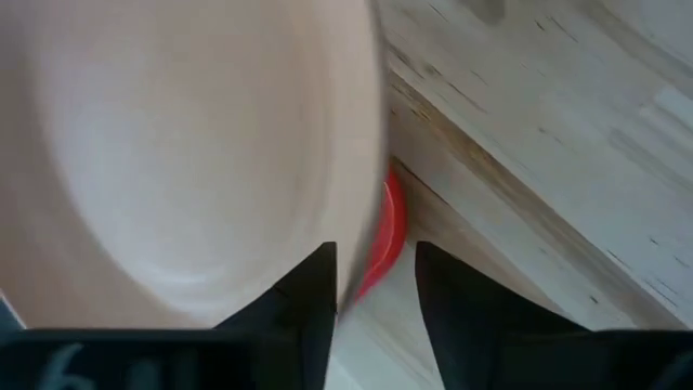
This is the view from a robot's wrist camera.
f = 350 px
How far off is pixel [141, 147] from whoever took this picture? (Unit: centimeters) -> about 17.0 cm
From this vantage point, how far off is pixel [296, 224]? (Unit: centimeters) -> about 14.2 cm
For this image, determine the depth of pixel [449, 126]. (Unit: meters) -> about 0.240 m
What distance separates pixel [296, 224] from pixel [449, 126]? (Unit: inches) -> about 5.8 in
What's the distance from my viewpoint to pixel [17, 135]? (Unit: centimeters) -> about 17.2 cm
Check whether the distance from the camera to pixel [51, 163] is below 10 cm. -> no
